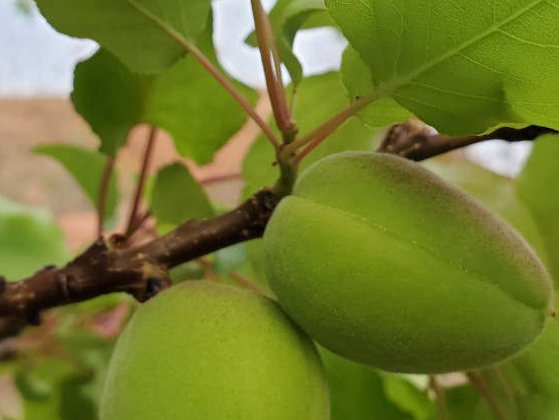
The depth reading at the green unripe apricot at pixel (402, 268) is 173mm.
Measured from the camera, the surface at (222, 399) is 171mm away.
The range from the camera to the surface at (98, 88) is 242mm.
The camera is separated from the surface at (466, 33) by 166mm.
